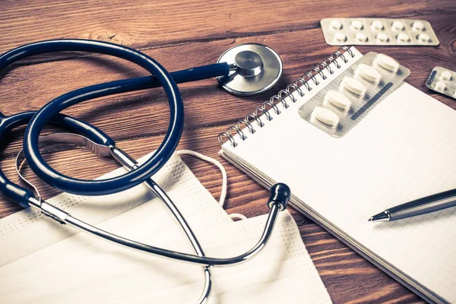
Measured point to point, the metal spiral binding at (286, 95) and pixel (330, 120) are 4.2 centimetres apart.
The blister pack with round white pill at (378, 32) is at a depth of 50.7 centimetres.
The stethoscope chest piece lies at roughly 46.0 centimetres from the camera.
